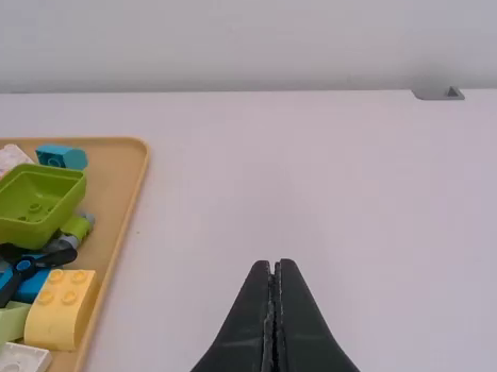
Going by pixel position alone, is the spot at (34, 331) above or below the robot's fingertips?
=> The spot at (34, 331) appears below the robot's fingertips in the shot.
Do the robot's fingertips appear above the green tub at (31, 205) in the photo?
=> No.
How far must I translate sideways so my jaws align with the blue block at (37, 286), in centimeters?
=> 15.8 cm to the left, roughly.
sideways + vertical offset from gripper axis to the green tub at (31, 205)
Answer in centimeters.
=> To center the green tub at (31, 205) on the tool axis, the gripper moves 19.4 cm to the left and 12.9 cm down.
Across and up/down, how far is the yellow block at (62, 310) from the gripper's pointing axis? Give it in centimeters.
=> Go 13.4 cm to the left and 14.8 cm down.
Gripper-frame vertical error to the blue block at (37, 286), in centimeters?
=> The TCP, moving up or down in the gripper frame to center on the blue block at (37, 286), needs to go 14.5 cm down.
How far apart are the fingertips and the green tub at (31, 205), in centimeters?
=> It's 31.0 cm.
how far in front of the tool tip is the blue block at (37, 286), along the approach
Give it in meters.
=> It's 0.136 m.
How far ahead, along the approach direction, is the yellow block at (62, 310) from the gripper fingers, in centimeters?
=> The yellow block at (62, 310) is 11.8 cm ahead.
